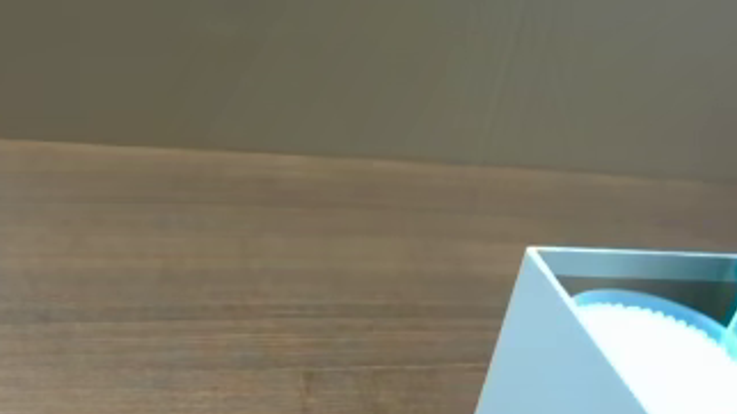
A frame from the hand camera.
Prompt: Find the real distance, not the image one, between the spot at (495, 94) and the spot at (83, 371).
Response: about 41.7 cm

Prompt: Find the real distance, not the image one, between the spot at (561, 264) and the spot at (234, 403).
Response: about 16.3 cm

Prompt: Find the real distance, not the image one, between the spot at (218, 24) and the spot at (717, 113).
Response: about 44.3 cm

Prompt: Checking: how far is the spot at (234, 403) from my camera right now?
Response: about 34.6 cm

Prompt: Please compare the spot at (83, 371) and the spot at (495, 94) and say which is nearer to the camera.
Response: the spot at (83, 371)

